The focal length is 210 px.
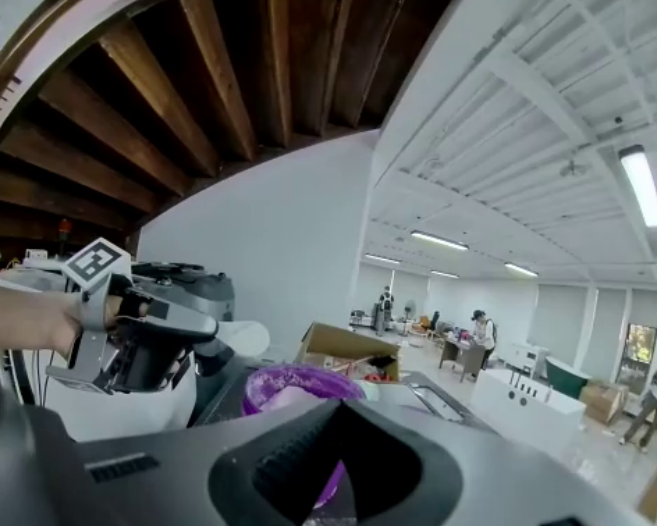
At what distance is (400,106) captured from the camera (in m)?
1.210

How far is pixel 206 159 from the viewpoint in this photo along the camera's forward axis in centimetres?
126.3

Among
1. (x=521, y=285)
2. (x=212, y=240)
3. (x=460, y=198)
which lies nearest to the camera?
(x=212, y=240)

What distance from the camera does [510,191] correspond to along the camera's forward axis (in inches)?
77.77

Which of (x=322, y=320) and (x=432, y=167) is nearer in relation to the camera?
(x=322, y=320)

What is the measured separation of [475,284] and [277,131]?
243.58 inches

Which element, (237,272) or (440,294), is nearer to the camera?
(237,272)

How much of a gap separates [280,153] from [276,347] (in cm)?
141.9

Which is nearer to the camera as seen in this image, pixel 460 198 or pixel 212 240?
pixel 212 240

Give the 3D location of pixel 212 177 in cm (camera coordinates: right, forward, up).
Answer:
(-85.5, 143.9, 65.0)

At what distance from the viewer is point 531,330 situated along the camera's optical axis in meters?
3.618

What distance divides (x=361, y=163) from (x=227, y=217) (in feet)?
3.732

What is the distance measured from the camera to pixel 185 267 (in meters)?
1.078

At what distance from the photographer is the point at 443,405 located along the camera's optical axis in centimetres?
97.5

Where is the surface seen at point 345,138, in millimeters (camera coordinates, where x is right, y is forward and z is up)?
(132, 1648, 1038)

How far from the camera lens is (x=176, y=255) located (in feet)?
4.666

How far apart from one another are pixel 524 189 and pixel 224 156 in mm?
2983

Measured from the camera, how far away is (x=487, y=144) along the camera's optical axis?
1.484 metres

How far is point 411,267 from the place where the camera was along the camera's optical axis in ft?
17.593

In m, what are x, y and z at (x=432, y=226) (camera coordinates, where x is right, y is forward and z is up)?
(1.924, 3.687, 0.733)

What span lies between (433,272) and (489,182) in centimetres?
358.1

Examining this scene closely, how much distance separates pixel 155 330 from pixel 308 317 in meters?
1.459

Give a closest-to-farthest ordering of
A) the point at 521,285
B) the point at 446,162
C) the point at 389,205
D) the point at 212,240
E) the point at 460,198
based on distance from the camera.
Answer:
the point at 212,240 < the point at 446,162 < the point at 460,198 < the point at 389,205 < the point at 521,285
